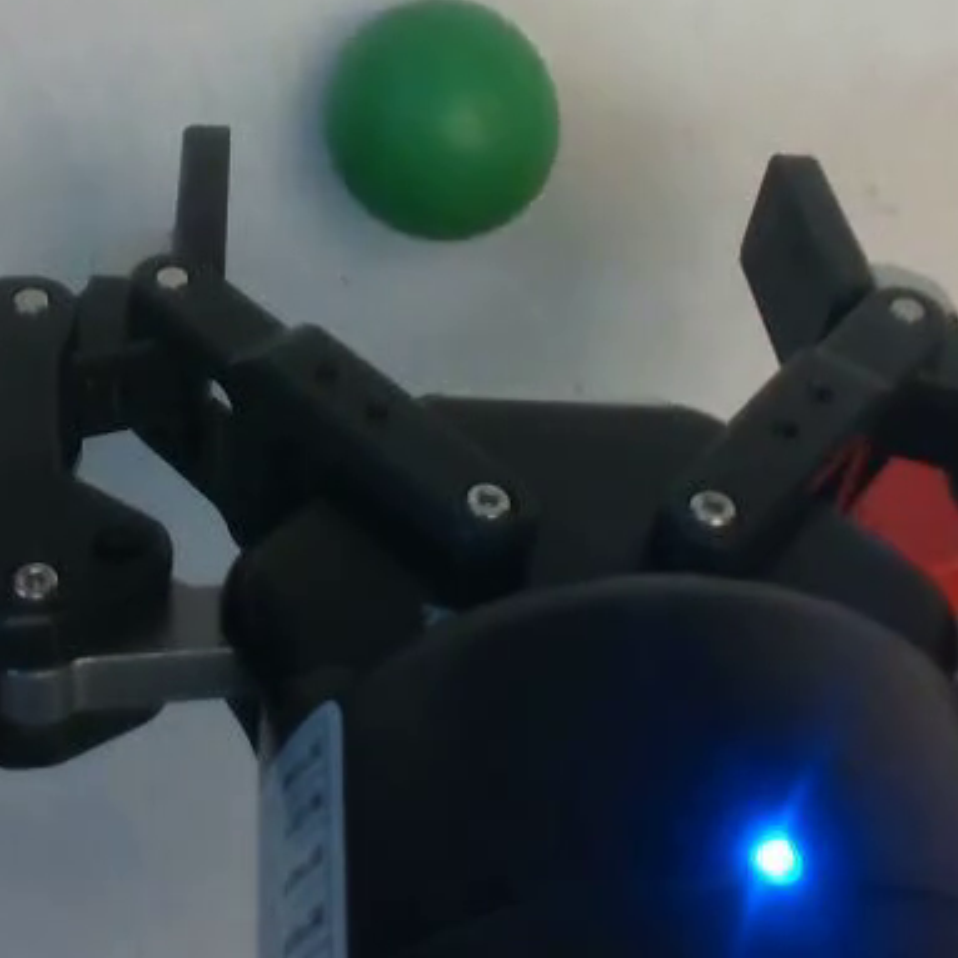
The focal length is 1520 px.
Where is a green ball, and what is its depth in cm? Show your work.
Location: (446, 113)
Opposite edges: (385, 9), (495, 228)
Size in pixels = sqrt((495 - 385)**2 + (228 - 9)**2) = 245 px
Real size ~ 4.4 cm
Depth = focal length * real size / size in pixels = 1520 * 4.4 / 245 = 27.3 cm
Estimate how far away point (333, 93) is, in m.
0.273
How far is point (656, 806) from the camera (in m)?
0.104
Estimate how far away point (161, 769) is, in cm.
38.8
